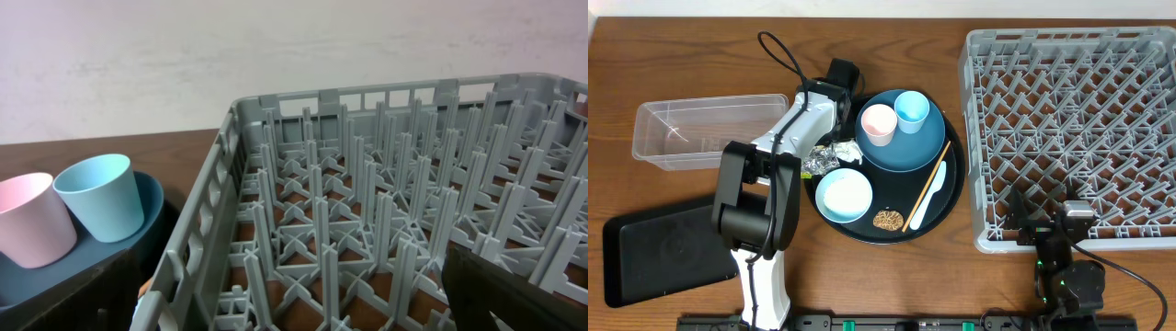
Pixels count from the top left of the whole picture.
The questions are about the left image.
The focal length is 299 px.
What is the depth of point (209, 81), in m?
0.564
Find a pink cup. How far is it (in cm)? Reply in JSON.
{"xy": [32, 221], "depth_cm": 28.8}
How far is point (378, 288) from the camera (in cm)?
26.7
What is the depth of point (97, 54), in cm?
54.8
